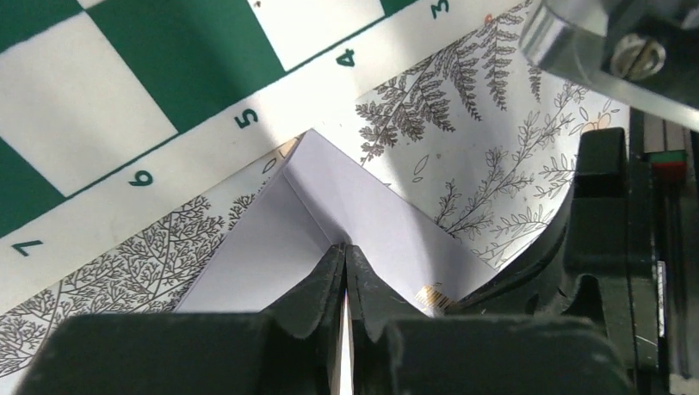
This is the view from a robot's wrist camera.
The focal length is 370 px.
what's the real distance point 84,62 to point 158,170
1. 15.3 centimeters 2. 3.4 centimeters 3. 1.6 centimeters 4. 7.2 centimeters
2. 3.4 centimeters
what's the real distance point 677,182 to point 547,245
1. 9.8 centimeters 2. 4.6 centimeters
2. 4.6 centimeters
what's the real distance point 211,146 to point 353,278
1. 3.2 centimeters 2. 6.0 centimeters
2. 6.0 centimeters
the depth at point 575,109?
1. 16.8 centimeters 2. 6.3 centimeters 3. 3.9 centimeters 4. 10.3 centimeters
1. 16.8 centimeters
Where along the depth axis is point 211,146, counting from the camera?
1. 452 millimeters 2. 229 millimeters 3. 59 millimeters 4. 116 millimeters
4. 116 millimeters
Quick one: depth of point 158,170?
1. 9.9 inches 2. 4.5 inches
2. 4.5 inches
